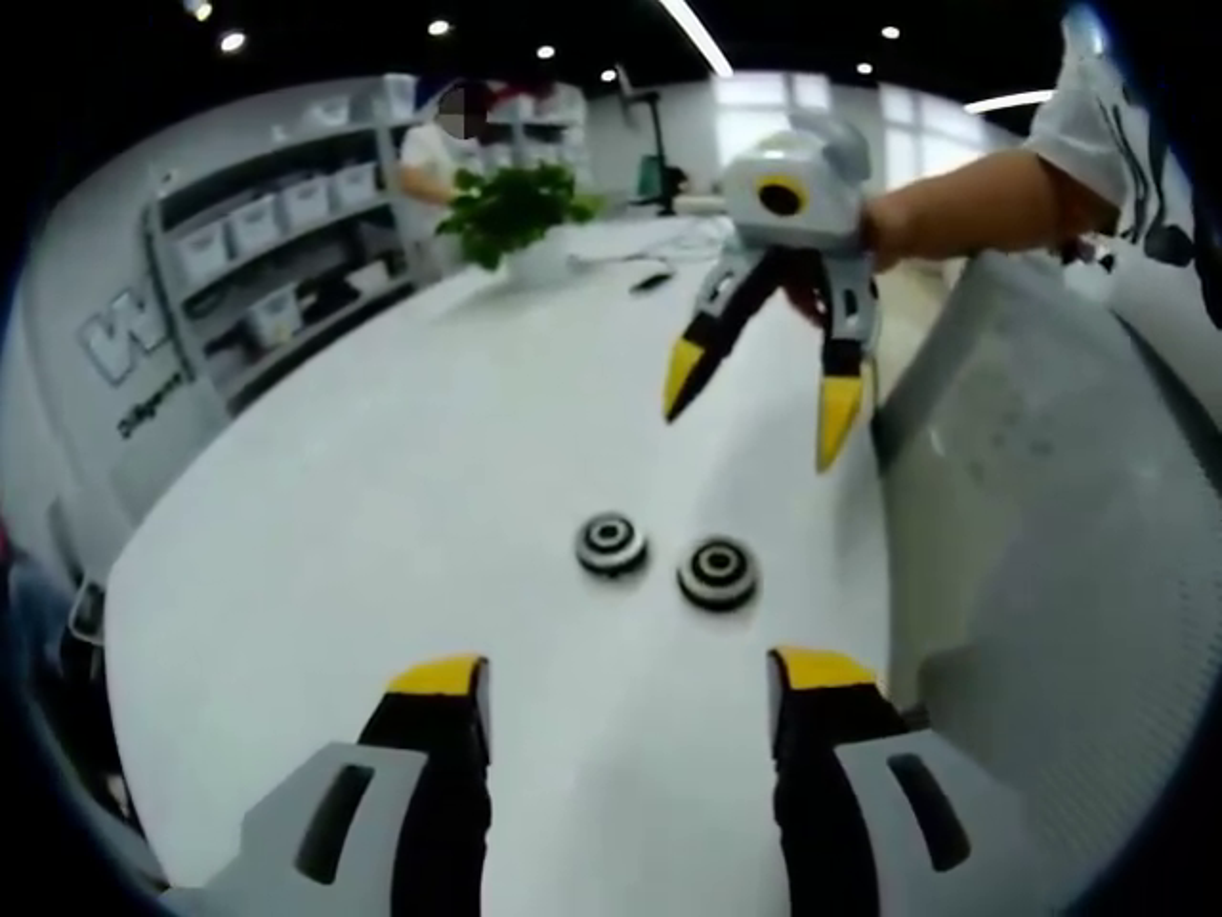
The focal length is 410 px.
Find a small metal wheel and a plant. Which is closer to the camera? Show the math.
Small metal wheel: pixel (613, 549), depth ≈ 22.5 cm
Plant: pixel (506, 211), depth ≈ 65.2 cm
Compare the depths: 22.5 < 65.2
Answer: small metal wheel
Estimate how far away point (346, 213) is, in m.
1.432
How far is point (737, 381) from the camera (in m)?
0.381
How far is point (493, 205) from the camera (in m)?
0.638
